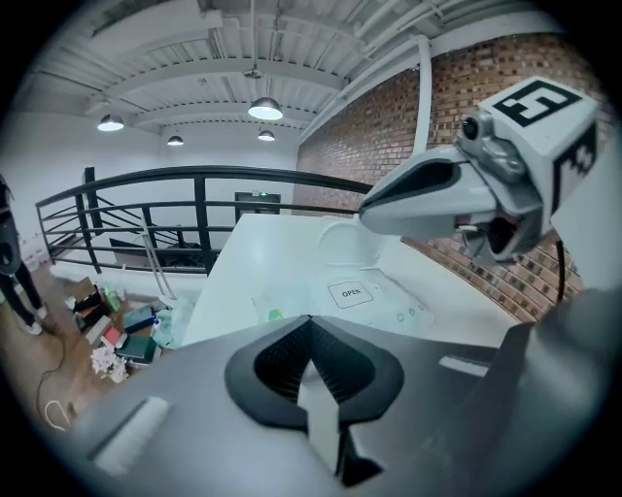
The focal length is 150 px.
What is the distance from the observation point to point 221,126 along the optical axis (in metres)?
4.127

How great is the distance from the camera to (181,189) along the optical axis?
14.624 feet

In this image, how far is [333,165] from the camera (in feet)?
8.425

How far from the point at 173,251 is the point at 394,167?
85.44 inches

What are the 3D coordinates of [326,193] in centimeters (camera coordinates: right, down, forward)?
(32.1, -107.5, 292.6)

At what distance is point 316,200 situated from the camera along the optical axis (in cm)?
349.4

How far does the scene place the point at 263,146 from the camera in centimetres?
504.3

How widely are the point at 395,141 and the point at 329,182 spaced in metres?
0.972

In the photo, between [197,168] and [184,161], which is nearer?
[197,168]

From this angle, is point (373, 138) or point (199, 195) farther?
point (373, 138)

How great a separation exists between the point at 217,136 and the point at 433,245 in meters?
6.969

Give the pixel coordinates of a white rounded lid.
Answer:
[345, 243]

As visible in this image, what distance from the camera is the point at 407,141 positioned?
1.055 m

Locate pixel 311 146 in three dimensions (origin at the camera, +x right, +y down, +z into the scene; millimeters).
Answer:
(29, -3048, 3985)

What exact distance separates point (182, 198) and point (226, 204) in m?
6.031

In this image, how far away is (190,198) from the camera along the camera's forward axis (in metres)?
4.783

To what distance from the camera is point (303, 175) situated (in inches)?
37.38

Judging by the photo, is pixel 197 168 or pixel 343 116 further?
pixel 343 116
